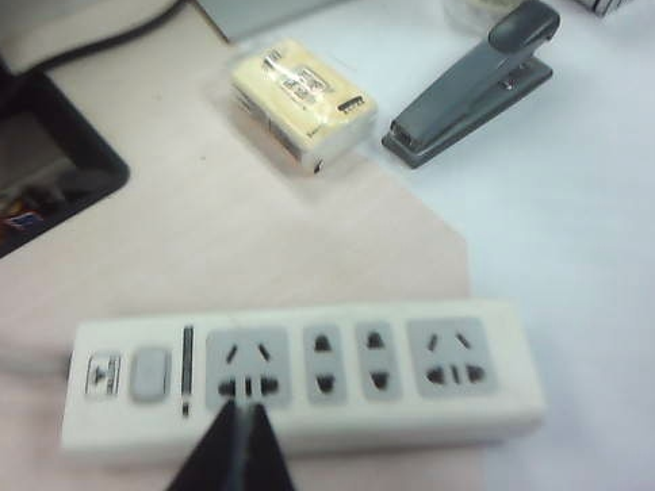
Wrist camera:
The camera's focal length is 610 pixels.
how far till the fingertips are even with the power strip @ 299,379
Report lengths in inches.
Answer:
Around 4.6 inches forward.
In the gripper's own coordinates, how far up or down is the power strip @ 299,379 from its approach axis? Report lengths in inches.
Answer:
The gripper should go 4.8 inches down.
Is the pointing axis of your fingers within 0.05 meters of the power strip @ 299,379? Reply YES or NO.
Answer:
NO
